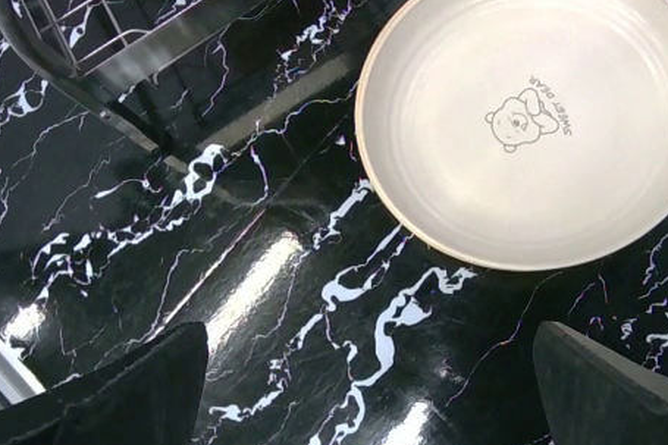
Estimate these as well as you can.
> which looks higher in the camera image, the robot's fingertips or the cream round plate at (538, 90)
The cream round plate at (538, 90)
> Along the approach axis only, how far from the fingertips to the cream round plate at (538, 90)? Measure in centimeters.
23.3
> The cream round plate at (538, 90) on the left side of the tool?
No
